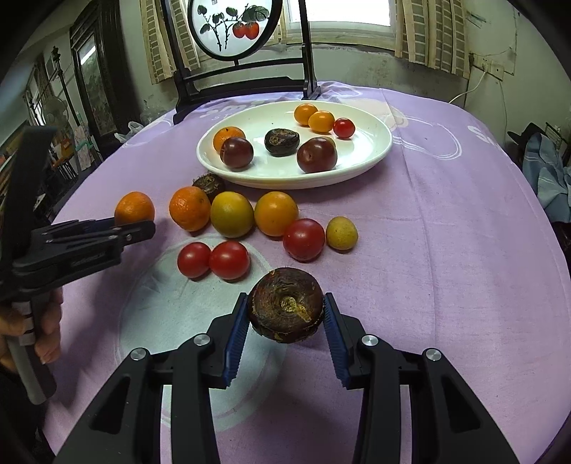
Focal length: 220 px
The surface at 271,83 vs the surface at 417,215: is the first one nearer the camera? Return a boolean. false
Distance of the purple-clothed round tabletop @ 445,232 from the lens? (in mm) approx. 169 mm
From the viewpoint of this shot, is the surface at 109,326 under 65 mm away? Return a boolean. false
For my depth test, please say which of the surface at 453,174 and the surface at 183,285 is the farther object. the surface at 453,174
Is the surface at 192,79 out past 900 mm from the camera? Return a boolean. false
is the camera less than 2000 mm away from the surface at 320,67
Return a boolean. true
